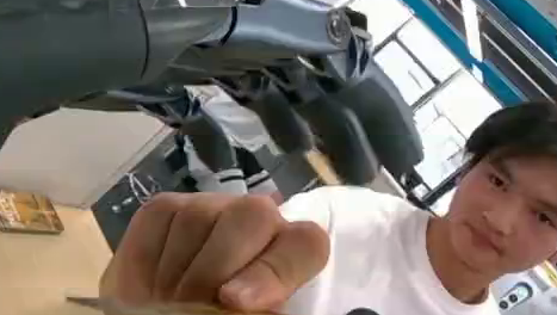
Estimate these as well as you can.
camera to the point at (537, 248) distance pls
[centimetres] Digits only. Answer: 60.4
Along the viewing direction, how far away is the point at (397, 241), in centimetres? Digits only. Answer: 67.6
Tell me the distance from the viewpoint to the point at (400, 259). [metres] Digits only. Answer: 0.668
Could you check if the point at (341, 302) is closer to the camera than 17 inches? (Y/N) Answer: N
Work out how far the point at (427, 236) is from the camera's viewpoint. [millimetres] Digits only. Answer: 677
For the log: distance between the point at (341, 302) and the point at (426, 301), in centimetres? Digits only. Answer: 11.1
